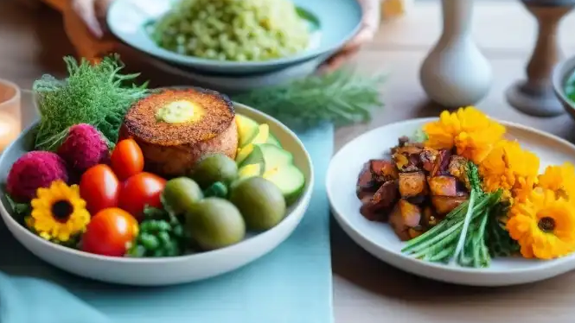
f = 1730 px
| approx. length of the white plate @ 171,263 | 0.24 meters |
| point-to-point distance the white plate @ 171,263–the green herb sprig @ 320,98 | 0.37 meters |
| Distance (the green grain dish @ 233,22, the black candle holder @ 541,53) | 0.33 meters |
